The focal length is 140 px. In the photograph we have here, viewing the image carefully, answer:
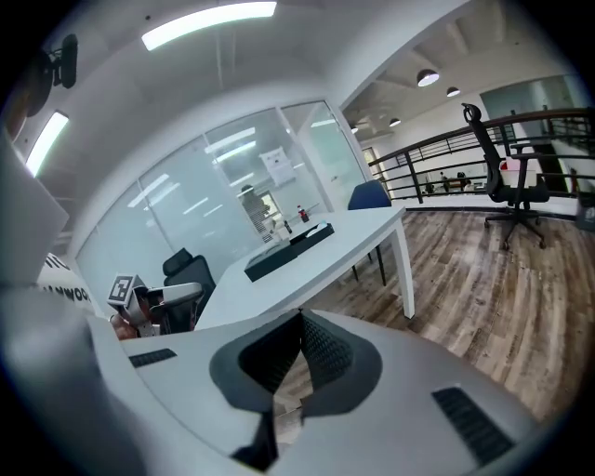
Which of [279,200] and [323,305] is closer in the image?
[323,305]

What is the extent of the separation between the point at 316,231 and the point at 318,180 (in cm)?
149.3

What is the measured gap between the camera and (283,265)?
0.602 m

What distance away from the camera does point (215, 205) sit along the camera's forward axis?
4.992ft

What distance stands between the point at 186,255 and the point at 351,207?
1677mm

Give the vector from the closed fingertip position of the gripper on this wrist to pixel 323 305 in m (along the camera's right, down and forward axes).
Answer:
(0.215, 0.580, 1.148)

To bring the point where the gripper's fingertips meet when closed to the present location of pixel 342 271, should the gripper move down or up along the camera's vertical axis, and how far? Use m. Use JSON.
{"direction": "down", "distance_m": 0.058}

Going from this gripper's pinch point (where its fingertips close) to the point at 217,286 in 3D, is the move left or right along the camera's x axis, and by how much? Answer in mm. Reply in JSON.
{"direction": "left", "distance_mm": 546}

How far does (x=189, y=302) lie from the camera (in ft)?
0.676

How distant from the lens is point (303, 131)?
71.88 inches

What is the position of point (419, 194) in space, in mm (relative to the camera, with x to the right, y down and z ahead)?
(1773, -656, 1692)

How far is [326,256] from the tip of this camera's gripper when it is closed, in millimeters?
386

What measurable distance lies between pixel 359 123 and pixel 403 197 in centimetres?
331.3

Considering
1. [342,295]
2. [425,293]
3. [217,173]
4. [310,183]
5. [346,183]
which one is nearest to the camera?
[425,293]

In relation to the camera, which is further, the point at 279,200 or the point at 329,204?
the point at 329,204

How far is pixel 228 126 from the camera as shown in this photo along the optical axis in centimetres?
142.8

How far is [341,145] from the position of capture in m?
2.056

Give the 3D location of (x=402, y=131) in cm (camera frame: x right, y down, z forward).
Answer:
(303.8, -322.6, 308.4)

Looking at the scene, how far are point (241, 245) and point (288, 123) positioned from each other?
1.818 metres

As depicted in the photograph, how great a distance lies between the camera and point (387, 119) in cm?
325.4

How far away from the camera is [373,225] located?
19.66 inches

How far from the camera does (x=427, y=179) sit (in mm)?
1925

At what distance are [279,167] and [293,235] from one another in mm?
1191

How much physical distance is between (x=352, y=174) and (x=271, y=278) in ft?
7.490

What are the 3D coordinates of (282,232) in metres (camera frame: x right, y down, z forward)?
(-0.136, -0.041, 1.005)

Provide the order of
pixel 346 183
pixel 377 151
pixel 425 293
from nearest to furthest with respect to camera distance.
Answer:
pixel 425 293, pixel 346 183, pixel 377 151
